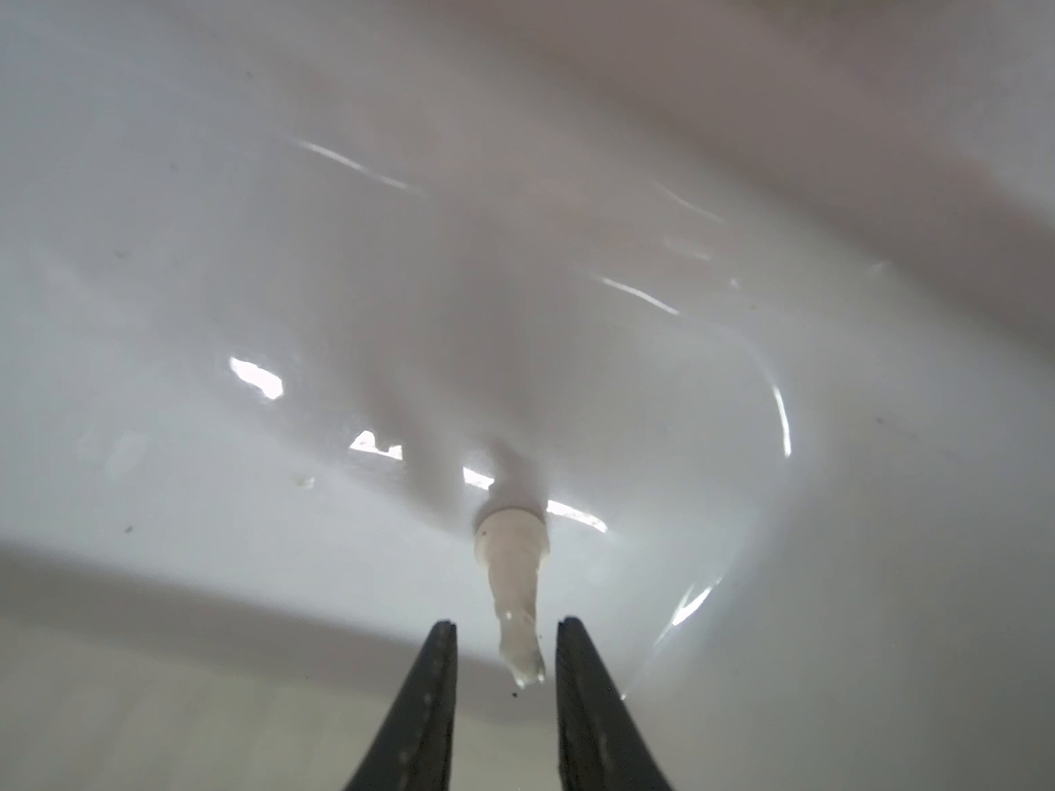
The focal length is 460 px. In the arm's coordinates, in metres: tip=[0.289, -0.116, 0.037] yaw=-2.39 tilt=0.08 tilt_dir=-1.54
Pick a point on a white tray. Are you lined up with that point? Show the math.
White tray: at (158, 281)
Spot straight below the gripper: (505, 653)
Offset right in the image ≈ -0.062 m
Offset up in the image ≈ 0.068 m
Image right, in the arm's axes = (cos(yaw), sin(yaw)) = (cos(-2.39), sin(-2.39)) = (-0.731, -0.683)
Image up, in the arm's axes = (-sin(yaw), cos(yaw)) = (0.683, -0.731)
Move = offset right * image right + offset up * image up = -0.062 * (-0.731, -0.683) + 0.068 * (0.683, -0.731) = (0.092, -0.007) m
Goal = tip + move = (0.289, -0.116) + (0.092, -0.007) = (0.381, -0.123) m
Length of the move = sqrt(0.092^2 + (-0.007)^2) = 0.092 m
Lined up (within 0.02 m)? 0.092 >= 0.02, so no
